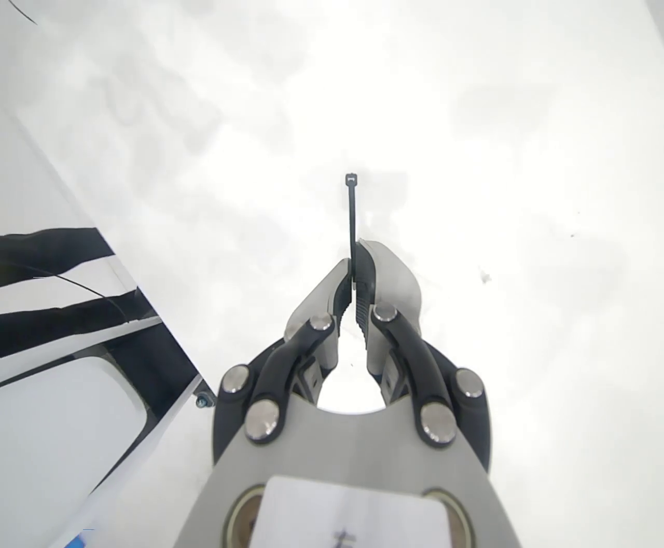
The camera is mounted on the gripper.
- the camera and the white table at [493, 129] less than 50 centimeters apart? Yes or no?
- yes
- Estimate the camera's range to the point at [579, 473]. (Unit: cm)
- 25.6 centimeters
- Tell me the distance from the viewpoint to the point at [440, 262]. (Unit: cm)
- 24.3 centimeters
